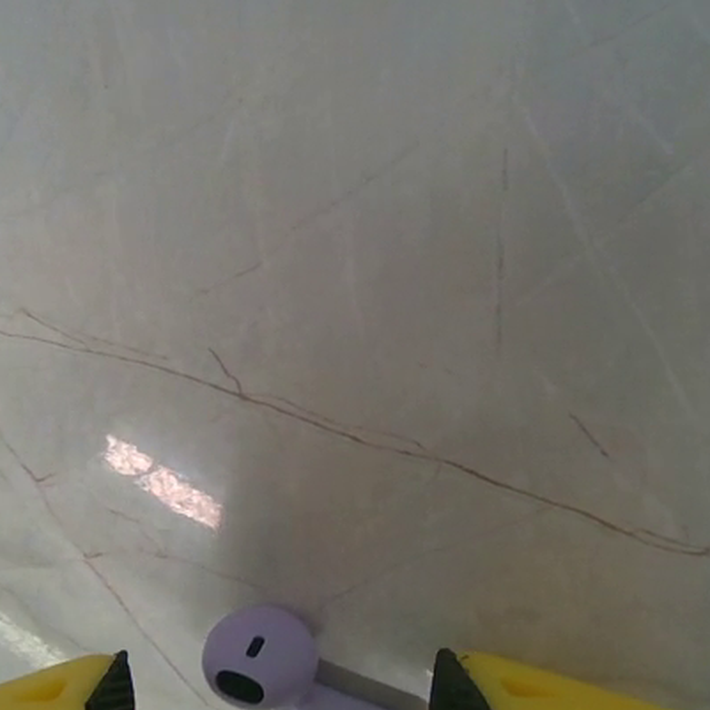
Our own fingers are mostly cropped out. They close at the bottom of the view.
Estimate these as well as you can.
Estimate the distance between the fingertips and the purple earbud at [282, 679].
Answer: approx 3 millimeters
